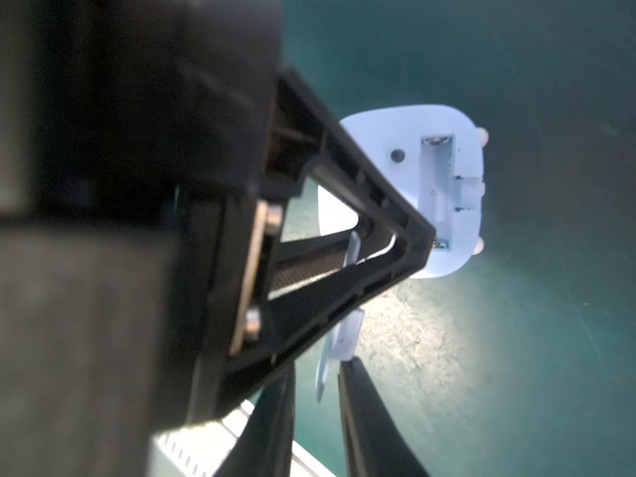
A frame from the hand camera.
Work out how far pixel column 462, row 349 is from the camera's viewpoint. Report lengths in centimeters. 18.7 cm from the camera.
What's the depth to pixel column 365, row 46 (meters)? Pixel column 365, row 46 sits about 0.180 m away.
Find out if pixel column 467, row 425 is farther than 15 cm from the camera Yes
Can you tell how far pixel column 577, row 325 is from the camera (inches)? Maybe 6.4 in.
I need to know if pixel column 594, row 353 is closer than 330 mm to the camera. Yes
